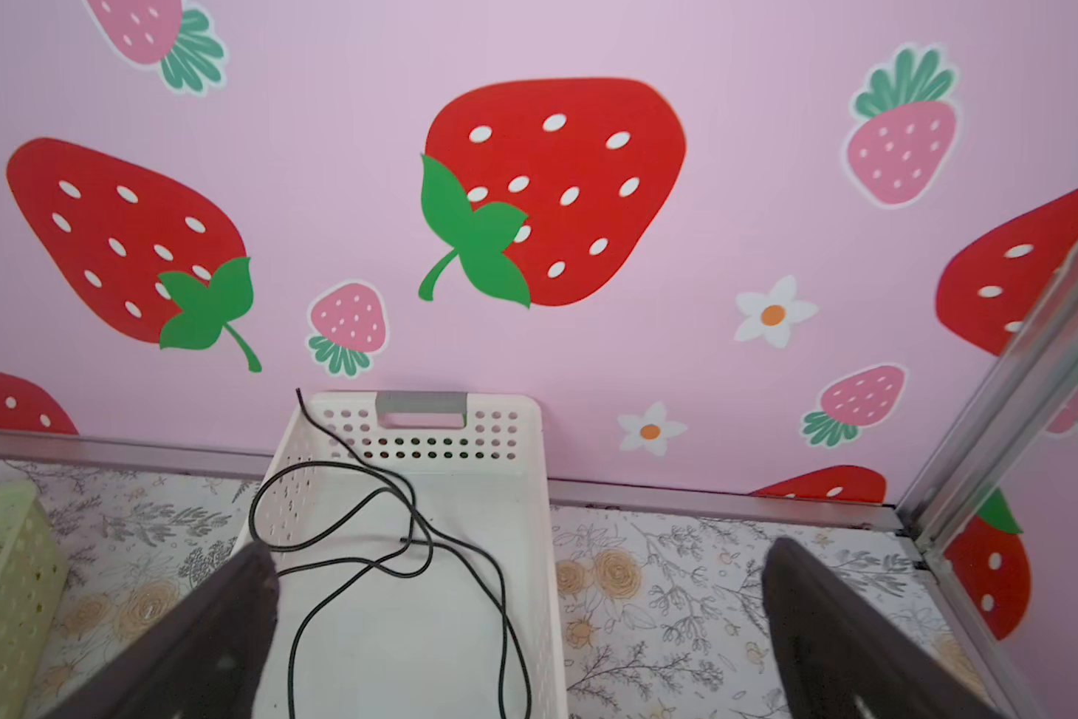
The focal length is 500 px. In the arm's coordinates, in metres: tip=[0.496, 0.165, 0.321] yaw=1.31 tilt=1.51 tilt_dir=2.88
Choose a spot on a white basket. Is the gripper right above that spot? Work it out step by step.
White basket: at (397, 657)
Where the gripper would land: below the image
Error right in the image: about -0.067 m
Error up in the image: about 0.122 m
Image right, in the arm's axes = (cos(yaw), sin(yaw)) = (cos(1.31), sin(1.31)) = (0.258, 0.966)
Image up, in the arm's axes = (-sin(yaw), cos(yaw)) = (-0.966, 0.258)
Move = error right * image right + error up * image up = -0.067 * (0.258, 0.966) + 0.122 * (-0.966, 0.258) = (-0.135, -0.033) m
Target = tip + move = (0.496, 0.165) + (-0.135, -0.033) = (0.361, 0.132) m
Length of the move = sqrt((-0.135)^2 + (-0.033)^2) = 0.139 m
Lined up (within 0.02 m)? 0.139 >= 0.02, so no
